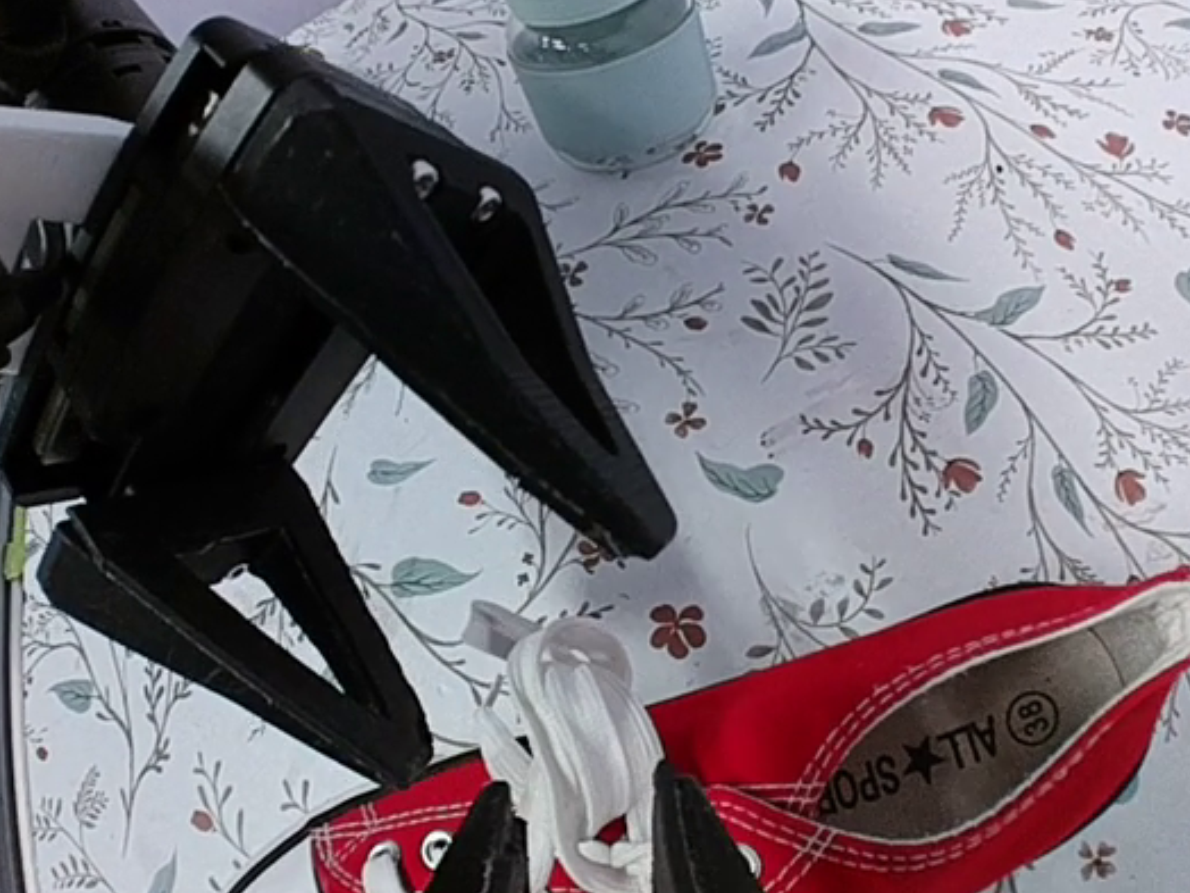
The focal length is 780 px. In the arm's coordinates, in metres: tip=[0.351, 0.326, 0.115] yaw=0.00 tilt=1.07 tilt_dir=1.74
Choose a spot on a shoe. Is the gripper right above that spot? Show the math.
Shoe: at (884, 771)
Where the gripper would land: (653, 825)
Offset right in the image ≈ 0.046 m
Offset up in the image ≈ 0.010 m
Image right, in the arm's axes = (cos(yaw), sin(yaw)) = (cos(0.00), sin(0.00)) = (1.000, 0.000)
Image up, in the arm's axes = (-sin(yaw), cos(yaw)) = (0.000, 1.000)
Move = offset right × image right + offset up × image up = 0.046 × (1.000, 0.000) + 0.010 × (0.000, 1.000) = (0.046, 0.010) m
Goal = tip + move = (0.351, 0.326) + (0.046, 0.010) = (0.397, 0.336) m
Distance to move = √(0.046² + 0.010²) = 0.047 m
Lined up (within 0.02 m)? 0.047 ≥ 0.02, so no
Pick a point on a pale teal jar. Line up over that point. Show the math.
Pale teal jar: at (607, 42)
Where the gripper would land: (653, 825)
Offset right in the image ≈ 0.002 m
Offset up in the image ≈ 0.256 m
Image right, in the arm's axes = (cos(yaw), sin(yaw)) = (cos(0.00), sin(0.00)) = (1.000, 0.000)
Image up, in the arm's axes = (-sin(yaw), cos(yaw)) = (0.000, 1.000)
Move = offset right × image right + offset up × image up = 0.002 × (1.000, 0.000) + 0.256 × (0.000, 1.000) = (0.002, 0.256) m
Goal = tip + move = (0.351, 0.326) + (0.002, 0.256) = (0.353, 0.582) m
Distance to move = √(0.002² + 0.256²) = 0.256 m
Lined up already (within 0.02 m)? 0.256 ≥ 0.02, so no
